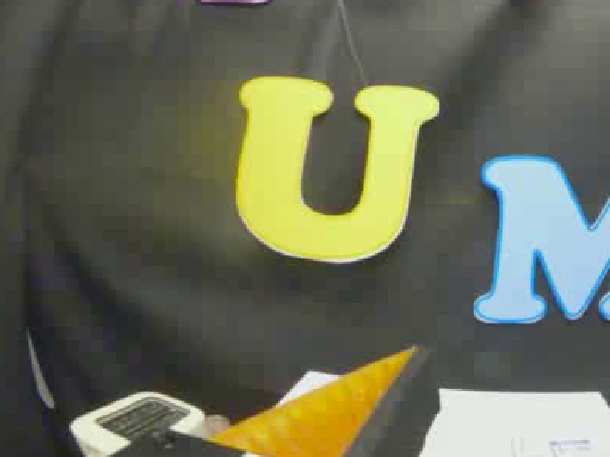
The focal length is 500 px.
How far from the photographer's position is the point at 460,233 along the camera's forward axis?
0.764 m

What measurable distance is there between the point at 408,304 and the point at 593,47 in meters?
0.609

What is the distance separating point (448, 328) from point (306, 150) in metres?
0.398

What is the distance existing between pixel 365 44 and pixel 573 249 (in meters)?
0.544

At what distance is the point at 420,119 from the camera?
0.778 metres

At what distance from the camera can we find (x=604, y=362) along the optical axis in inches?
27.24

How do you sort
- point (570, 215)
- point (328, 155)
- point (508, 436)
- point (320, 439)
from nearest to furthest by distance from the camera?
point (320, 439)
point (508, 436)
point (570, 215)
point (328, 155)

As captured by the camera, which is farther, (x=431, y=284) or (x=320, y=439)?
(x=431, y=284)

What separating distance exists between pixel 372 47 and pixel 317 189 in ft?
0.981

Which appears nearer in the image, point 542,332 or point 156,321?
point 542,332

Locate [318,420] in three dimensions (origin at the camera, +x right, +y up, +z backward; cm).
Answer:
(-0.2, -6.1, -13.2)

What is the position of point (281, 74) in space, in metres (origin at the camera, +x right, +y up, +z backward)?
(-0.054, 0.299, -0.854)

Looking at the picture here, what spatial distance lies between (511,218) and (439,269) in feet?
0.496

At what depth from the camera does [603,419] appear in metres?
0.512

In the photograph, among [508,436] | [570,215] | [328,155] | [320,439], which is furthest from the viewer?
[328,155]

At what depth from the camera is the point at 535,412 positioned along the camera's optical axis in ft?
1.858

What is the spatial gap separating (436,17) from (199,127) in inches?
19.09

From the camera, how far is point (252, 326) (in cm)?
82.5

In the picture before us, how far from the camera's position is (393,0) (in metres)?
0.816

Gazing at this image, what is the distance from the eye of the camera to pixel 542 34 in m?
0.731

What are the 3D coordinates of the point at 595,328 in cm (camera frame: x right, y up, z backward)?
(44.8, -20.7, -69.8)

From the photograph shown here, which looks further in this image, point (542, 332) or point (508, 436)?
point (542, 332)

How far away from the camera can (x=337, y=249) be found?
79.7cm
